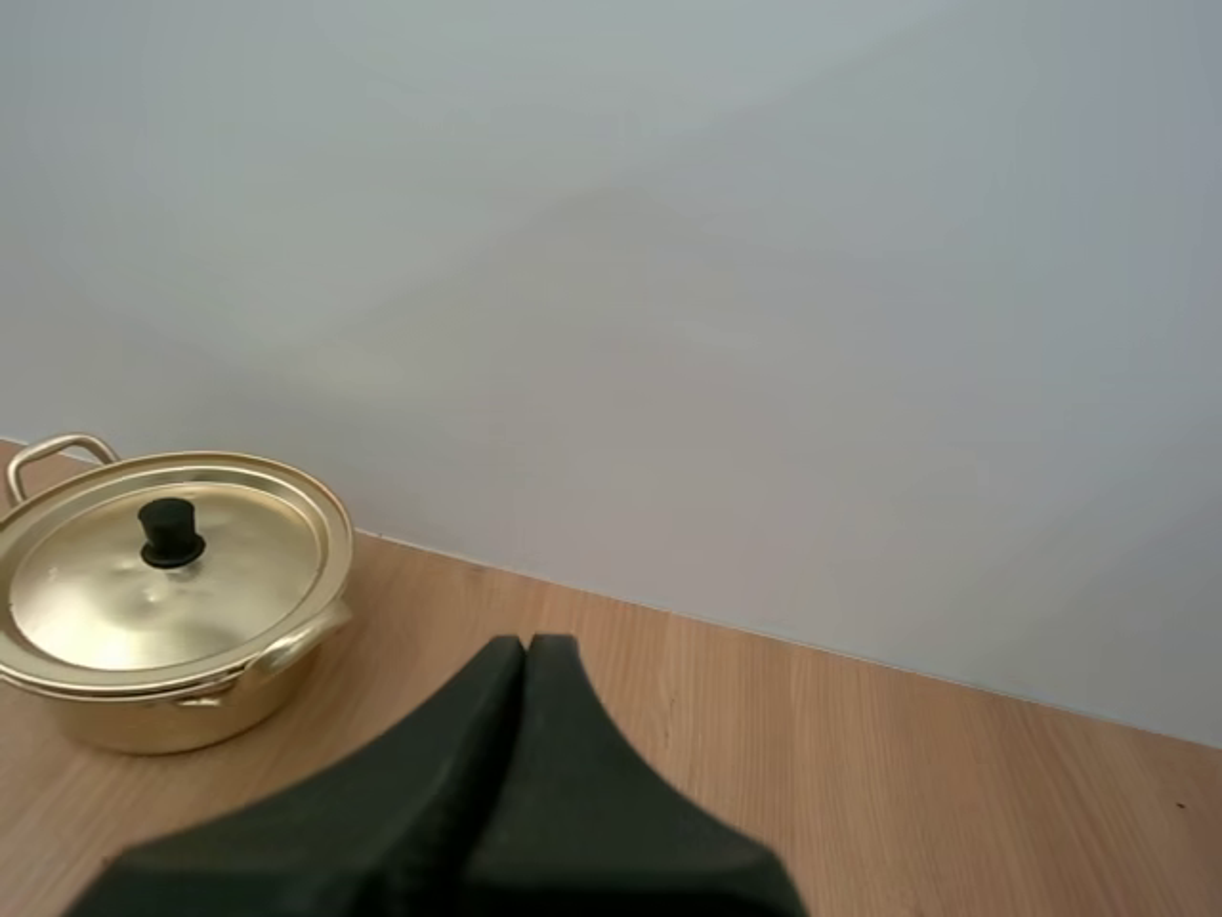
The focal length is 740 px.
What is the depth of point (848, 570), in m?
0.452
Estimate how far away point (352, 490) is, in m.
0.485
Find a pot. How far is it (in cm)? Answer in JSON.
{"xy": [168, 612], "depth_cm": 33.3}
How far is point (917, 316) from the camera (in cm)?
36.3
